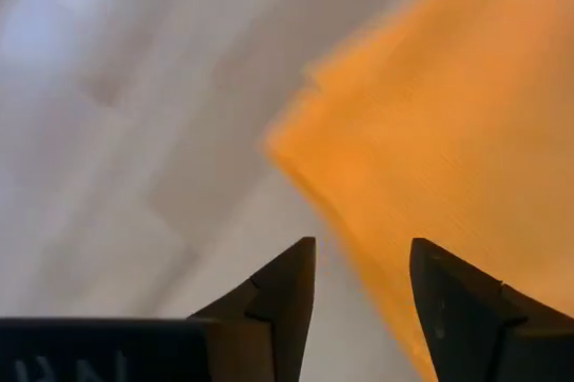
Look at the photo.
In the wrist camera image, what side-to-side and up-down translation aligns the tool tip with the orange towel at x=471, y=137? I need it in mm. Reply in plain English. Slide 48 millimeters to the right and 29 millimeters up.
How far is the orange towel from me, looking through this camera? I need it in mm. Reply in plain English. I'd estimate 142 millimeters.
